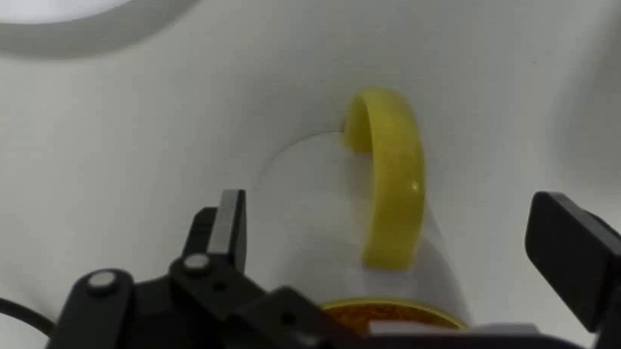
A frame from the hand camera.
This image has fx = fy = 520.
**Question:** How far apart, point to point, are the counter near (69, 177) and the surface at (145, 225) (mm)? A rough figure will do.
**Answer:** About 43 mm

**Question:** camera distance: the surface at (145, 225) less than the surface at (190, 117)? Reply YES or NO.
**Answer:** NO

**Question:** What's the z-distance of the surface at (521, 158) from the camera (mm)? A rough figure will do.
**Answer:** About 240 mm

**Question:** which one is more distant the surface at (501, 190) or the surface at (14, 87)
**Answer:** The surface at (501, 190)

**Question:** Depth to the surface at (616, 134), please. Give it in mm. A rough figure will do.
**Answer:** About 235 mm

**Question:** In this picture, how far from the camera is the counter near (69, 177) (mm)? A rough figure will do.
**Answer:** About 237 mm

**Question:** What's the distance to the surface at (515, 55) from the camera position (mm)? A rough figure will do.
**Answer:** About 211 mm

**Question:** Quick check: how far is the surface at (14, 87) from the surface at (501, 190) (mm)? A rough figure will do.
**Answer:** About 222 mm

